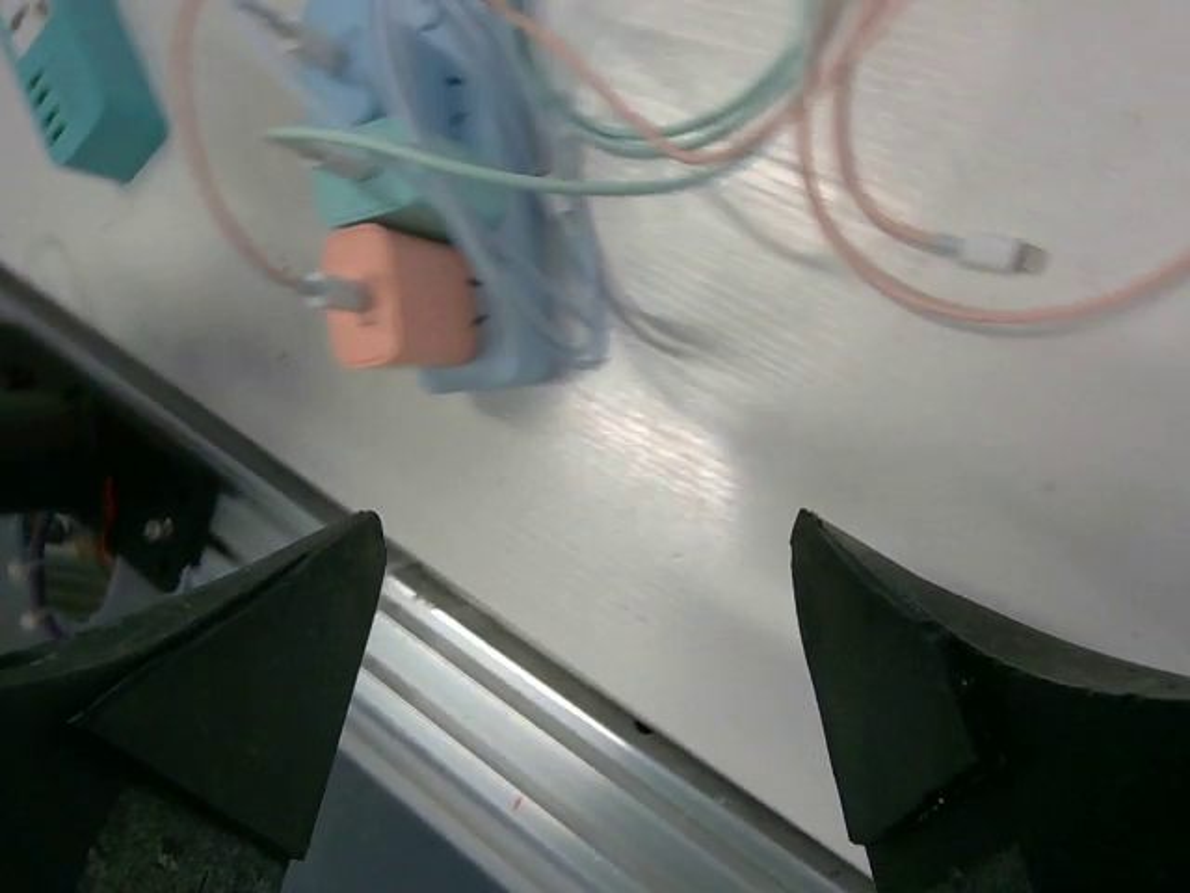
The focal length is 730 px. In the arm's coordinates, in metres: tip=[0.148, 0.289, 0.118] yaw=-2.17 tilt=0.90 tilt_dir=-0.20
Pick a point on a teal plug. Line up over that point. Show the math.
Teal plug: at (93, 103)
Going straight down, the gripper lands at: (740, 477)
Gap right in the picture: about -0.295 m
Gap up in the picture: about 0.162 m
Picture right, in the arm's axes = (cos(yaw), sin(yaw)) = (cos(-2.17), sin(-2.17)) = (-0.564, -0.826)
Picture up, in the arm's axes = (-sin(yaw), cos(yaw)) = (0.826, -0.564)
Move = gap right * picture right + gap up * picture up = -0.295 * (-0.564, -0.826) + 0.162 * (0.826, -0.564) = (0.300, 0.152) m
Goal = tip + move = (0.148, 0.289) + (0.300, 0.152) = (0.448, 0.441) m
Distance to move = sqrt(0.300^2 + 0.152^2) = 0.336 m
Lined up to begin with (within 0.02 m)? 0.336 >= 0.02, so no
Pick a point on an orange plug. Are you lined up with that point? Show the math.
Orange plug: at (419, 317)
Going straight down, the gripper lands at: (740, 477)
Gap right in the picture: about -0.084 m
Gap up in the picture: about 0.052 m
Picture right, in the arm's axes = (cos(yaw), sin(yaw)) = (cos(-2.17), sin(-2.17)) = (-0.564, -0.826)
Picture up, in the arm's axes = (-sin(yaw), cos(yaw)) = (0.826, -0.564)
Move = gap right * picture right + gap up * picture up = -0.084 * (-0.564, -0.826) + 0.052 * (0.826, -0.564) = (0.090, 0.040) m
Goal = tip + move = (0.148, 0.289) + (0.090, 0.040) = (0.238, 0.329) m
Distance to move = sqrt(0.090^2 + 0.040^2) = 0.098 m
Lined up (within 0.02 m)? 0.098 >= 0.02, so no
